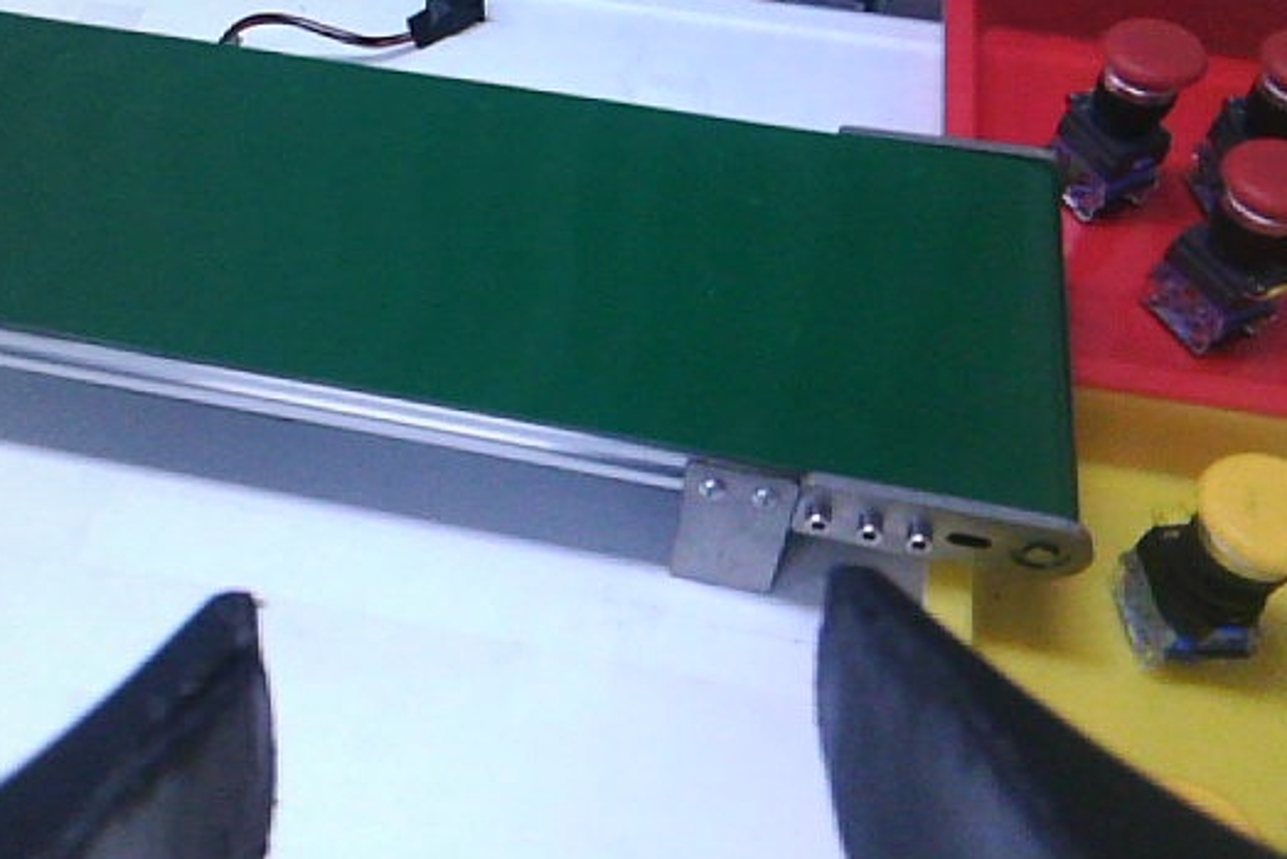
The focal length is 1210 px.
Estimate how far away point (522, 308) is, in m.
0.39
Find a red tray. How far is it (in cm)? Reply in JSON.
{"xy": [1007, 25], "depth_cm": 57.7}
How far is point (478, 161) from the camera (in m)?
0.43
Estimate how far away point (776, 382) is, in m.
0.37
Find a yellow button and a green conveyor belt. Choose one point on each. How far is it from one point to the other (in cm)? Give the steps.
Yellow button: at (1253, 518), depth ~ 33.0 cm
Green conveyor belt: at (392, 247), depth ~ 40.5 cm
Offset in the image plane ~ 25.4 cm
Depth offset = 40.5 - 33.0 = 7.5 cm
Straight-line distance = sqrt(offset in the image plane**2 + depth offset**2) = sqrt(25.4**2 + 7.5**2) = 26.5 cm
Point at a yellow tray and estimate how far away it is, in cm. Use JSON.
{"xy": [1130, 481], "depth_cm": 42.5}
